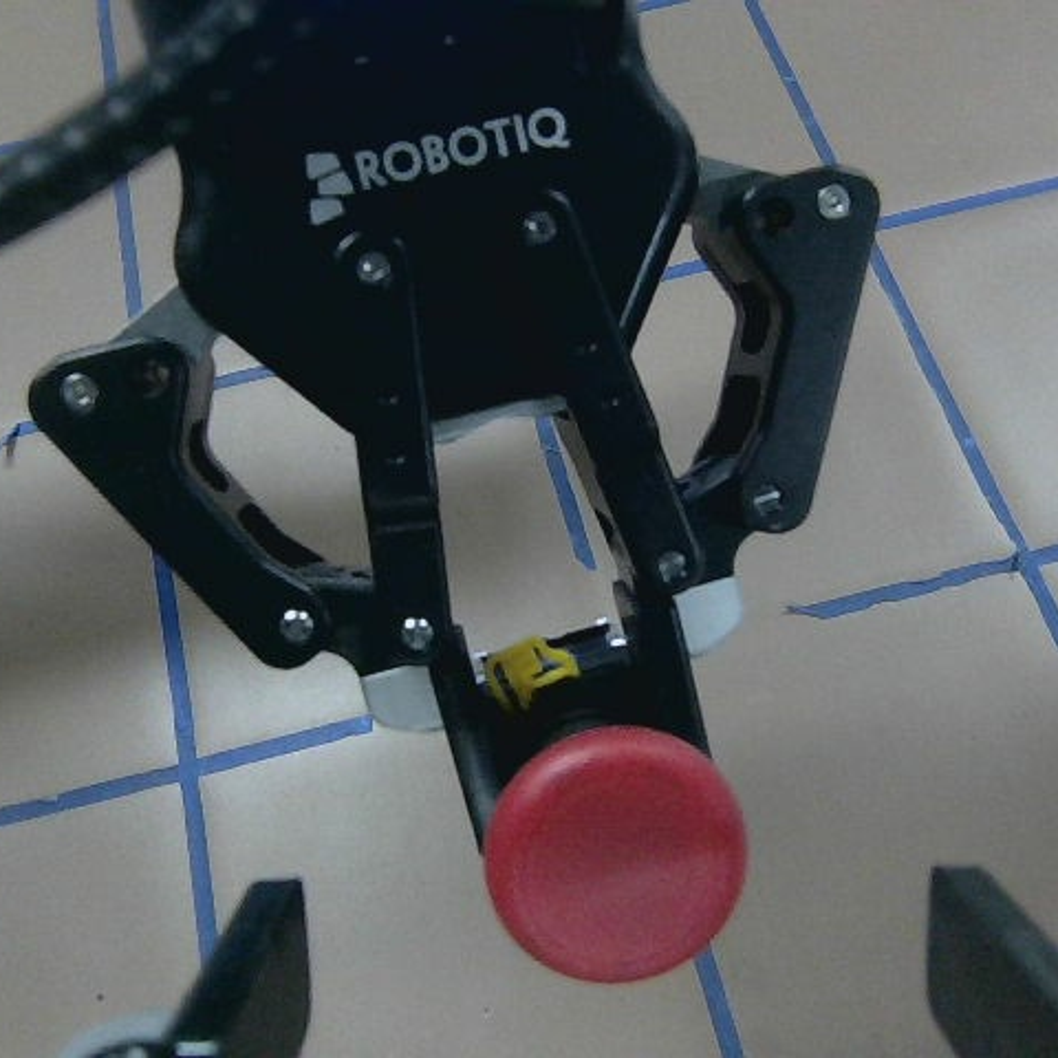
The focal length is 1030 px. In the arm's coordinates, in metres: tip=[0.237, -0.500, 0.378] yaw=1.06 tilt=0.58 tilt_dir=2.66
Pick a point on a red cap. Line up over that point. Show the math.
Red cap: pixel (616, 836)
Going straight down, the gripper lands at: (611, 898)
Offset right in the image ≈ 0.001 m
Offset up in the image ≈ 0.007 m
Image right, in the arm's axes = (cos(yaw), sin(yaw)) = (cos(1.06), sin(1.06)) = (0.489, 0.872)
Image up, in the arm's axes = (-sin(yaw), cos(yaw)) = (-0.872, 0.489)
Move = offset right · image right + offset up · image up = 0.001 · (0.489, 0.872) + 0.007 · (-0.872, 0.489) = (-0.006, 0.004) m
Target = tip + move = (0.237, -0.500) + (-0.006, 0.004) = (0.231, -0.496) m
Distance to move = √((-0.006)² + 0.004²) = 0.007 m
Lined up to begin with (within 0.02 m)? 0.007 < 0.02, so yes
